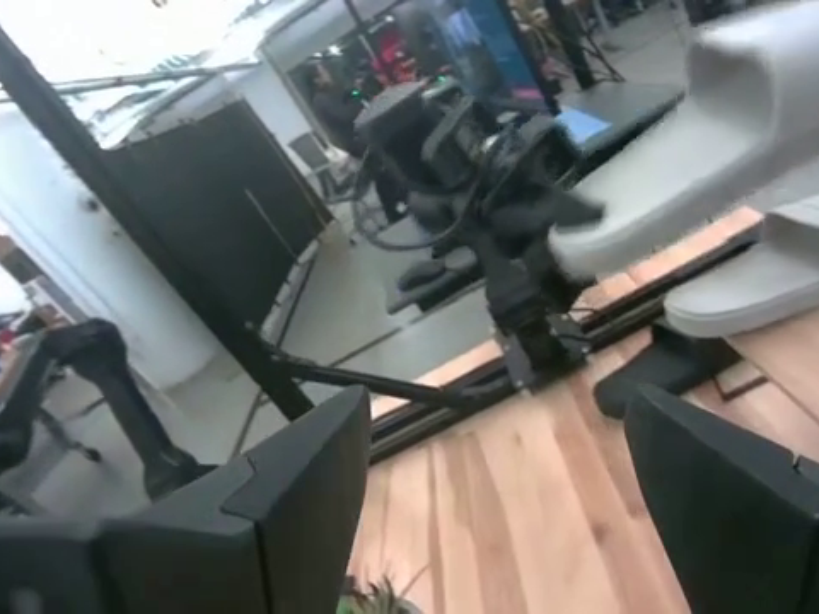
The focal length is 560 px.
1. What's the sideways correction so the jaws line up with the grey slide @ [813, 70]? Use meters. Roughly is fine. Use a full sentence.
The off-center distance of the grey slide @ [813, 70] from the gripper centerline is 0.18 m to the right.
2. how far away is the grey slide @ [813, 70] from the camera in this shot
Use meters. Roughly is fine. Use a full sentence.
The grey slide @ [813, 70] appears at a camera distance of 0.28 m.
